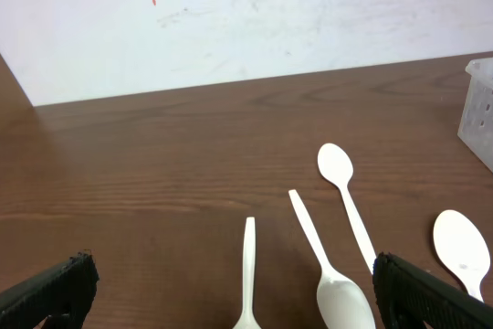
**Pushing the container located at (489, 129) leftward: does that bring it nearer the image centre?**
yes

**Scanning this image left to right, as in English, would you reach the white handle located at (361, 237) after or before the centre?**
after

